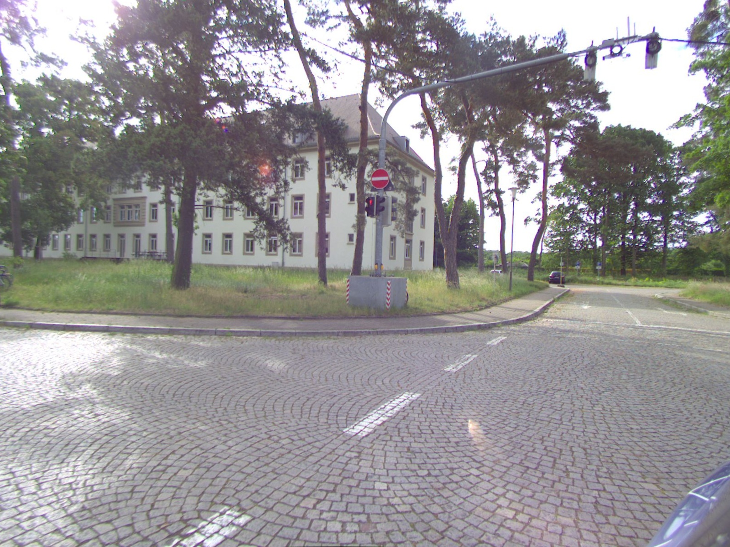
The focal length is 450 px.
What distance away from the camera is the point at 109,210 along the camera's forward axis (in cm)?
5535

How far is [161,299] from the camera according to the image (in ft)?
40.2

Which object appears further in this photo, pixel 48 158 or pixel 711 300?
pixel 48 158

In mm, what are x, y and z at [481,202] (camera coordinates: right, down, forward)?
(7978, -4721, 31788)

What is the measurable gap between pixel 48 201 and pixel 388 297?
159 ft

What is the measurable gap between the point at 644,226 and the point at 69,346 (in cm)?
9344

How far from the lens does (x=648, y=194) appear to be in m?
81.2

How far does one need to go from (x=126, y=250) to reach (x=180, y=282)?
144 feet

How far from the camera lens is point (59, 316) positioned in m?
10.3

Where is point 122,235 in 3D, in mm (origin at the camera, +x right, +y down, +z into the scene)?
(-30947, -4652, 56055)

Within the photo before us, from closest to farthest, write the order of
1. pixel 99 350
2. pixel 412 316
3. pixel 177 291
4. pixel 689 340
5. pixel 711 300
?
pixel 99 350
pixel 689 340
pixel 412 316
pixel 177 291
pixel 711 300

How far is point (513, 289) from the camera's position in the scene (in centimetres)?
2389

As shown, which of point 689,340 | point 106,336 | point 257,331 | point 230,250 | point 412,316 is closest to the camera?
point 106,336

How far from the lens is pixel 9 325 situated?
937 centimetres

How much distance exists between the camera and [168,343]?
792 centimetres

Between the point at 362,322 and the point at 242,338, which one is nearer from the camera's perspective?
the point at 242,338

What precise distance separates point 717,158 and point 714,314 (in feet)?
19.5

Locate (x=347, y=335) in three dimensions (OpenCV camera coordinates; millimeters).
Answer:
(-388, 1330, 10172)

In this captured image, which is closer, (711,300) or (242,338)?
(242,338)

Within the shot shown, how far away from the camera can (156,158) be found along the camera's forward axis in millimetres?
10236

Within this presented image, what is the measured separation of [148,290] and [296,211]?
31.9 metres

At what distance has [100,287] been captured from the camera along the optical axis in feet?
42.8

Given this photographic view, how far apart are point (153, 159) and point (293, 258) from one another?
32960 mm
